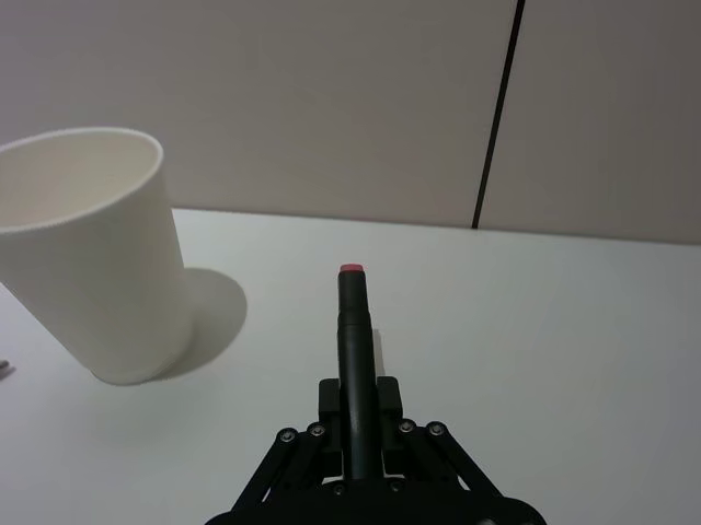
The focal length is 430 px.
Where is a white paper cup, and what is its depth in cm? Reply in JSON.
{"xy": [91, 259], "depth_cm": 18.4}
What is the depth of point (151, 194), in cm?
19.5
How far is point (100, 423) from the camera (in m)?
0.229
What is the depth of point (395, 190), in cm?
33.1
